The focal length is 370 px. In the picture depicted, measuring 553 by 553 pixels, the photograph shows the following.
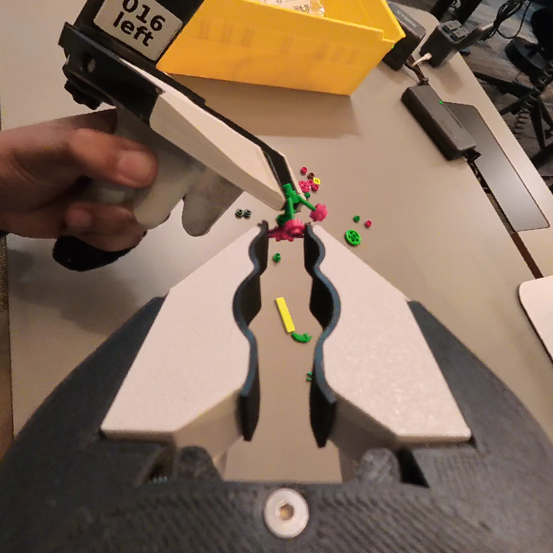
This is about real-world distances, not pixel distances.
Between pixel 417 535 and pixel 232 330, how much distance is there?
5.1 cm

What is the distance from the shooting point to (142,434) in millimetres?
66

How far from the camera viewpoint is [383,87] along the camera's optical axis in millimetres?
552

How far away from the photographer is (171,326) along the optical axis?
87 mm

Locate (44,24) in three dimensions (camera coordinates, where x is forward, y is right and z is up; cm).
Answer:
(36.1, -23.1, 25.2)

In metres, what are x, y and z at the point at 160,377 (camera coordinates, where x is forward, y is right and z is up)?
(0.075, -0.023, -0.020)

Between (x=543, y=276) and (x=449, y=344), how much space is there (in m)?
0.535

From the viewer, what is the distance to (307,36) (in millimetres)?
387

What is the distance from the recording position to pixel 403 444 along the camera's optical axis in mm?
64

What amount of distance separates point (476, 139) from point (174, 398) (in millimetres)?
678

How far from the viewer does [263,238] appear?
0.125 meters

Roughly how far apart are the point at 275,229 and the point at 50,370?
196mm

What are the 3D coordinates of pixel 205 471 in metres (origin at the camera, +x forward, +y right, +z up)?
(0.059, -0.011, -0.030)

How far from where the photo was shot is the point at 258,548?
4.8 cm

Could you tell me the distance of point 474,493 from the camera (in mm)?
56

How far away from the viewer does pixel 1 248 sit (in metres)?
0.835
